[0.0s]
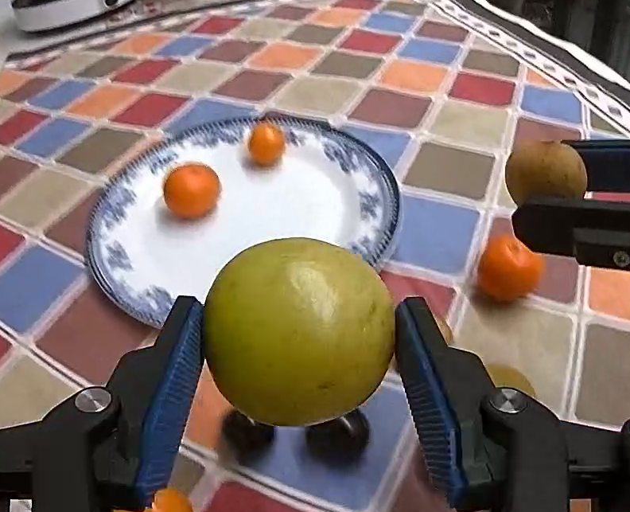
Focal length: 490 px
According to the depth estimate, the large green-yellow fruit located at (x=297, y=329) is ten centimetres from the camera.
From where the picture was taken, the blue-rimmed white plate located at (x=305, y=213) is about thirty-four centimetres away.
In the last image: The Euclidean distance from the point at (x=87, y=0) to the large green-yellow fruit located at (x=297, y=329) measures seventy-eight centimetres.
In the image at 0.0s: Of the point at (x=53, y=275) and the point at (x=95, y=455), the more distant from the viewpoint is the point at (x=53, y=275).
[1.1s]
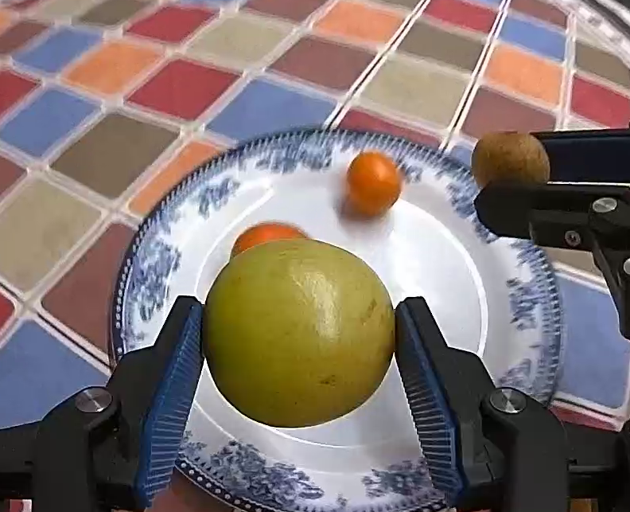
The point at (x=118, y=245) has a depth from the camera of twenty-five centimetres.
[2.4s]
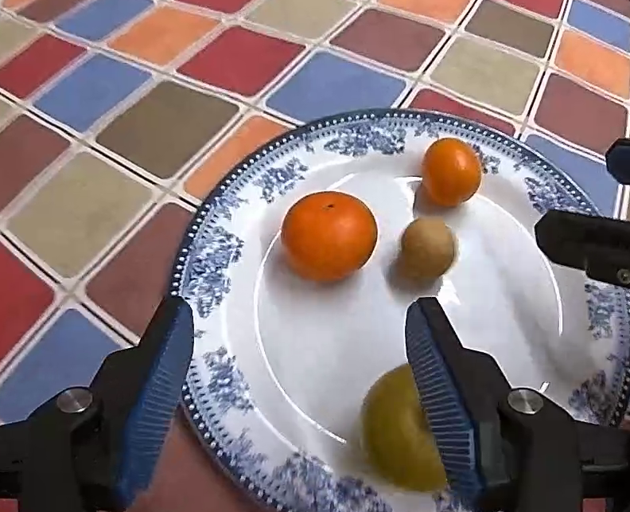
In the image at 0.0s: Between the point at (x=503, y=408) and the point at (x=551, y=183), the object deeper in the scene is the point at (x=551, y=183).
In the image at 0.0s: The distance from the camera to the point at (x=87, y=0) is sixty-five centimetres.
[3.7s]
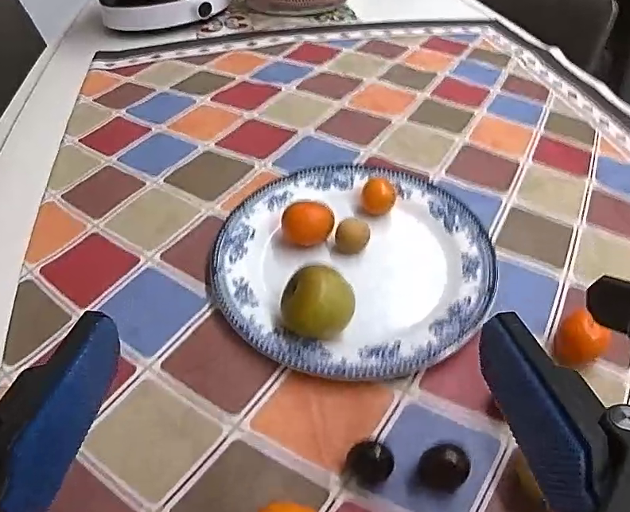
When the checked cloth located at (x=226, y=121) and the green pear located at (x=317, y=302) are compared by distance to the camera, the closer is the green pear.
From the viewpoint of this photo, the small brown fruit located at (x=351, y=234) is thirty-seven centimetres away.
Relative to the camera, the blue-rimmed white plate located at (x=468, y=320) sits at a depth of thirty-two centimetres.
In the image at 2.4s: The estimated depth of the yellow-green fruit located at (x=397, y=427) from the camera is fifteen centimetres.
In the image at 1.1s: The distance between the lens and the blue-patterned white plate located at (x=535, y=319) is twenty-two centimetres.
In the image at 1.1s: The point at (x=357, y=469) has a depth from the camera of nineteen centimetres.
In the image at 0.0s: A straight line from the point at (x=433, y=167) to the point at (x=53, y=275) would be twenty-nine centimetres long.
